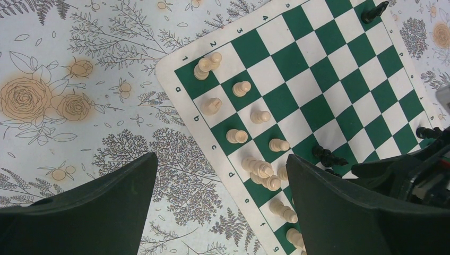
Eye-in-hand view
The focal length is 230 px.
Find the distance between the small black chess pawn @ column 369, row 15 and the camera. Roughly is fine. 31cm
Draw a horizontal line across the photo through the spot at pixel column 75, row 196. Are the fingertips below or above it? above
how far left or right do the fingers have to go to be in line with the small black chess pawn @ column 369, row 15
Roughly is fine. right 20cm
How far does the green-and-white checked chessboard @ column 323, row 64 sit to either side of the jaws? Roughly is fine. right 13cm
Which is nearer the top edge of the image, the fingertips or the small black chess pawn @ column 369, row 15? the small black chess pawn @ column 369, row 15
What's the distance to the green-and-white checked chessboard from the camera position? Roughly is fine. 30cm
